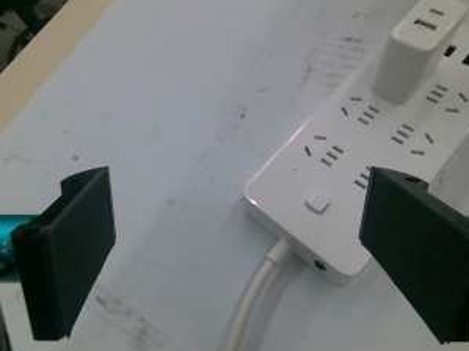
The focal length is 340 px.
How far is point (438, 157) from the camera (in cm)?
21.1
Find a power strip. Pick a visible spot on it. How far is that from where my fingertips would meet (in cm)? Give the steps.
Where the fingertips would meet: at (238, 202), depth ~ 11.2 cm
Power strip: at (364, 132), depth ~ 22.8 cm
Ahead = object depth - fingertip depth = 22.8 - 11.2 = 11.6 cm
Right of the fingertips ~ 9.6 cm
Down from the fingertips ~ -4.0 cm
Straight-line distance = sqrt(ahead**2 + right**2 + down**2) = sqrt(11.6**2 + 9.6**2 + (-4.0)**2) = 15.6 cm
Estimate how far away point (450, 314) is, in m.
0.07
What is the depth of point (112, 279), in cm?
24.0
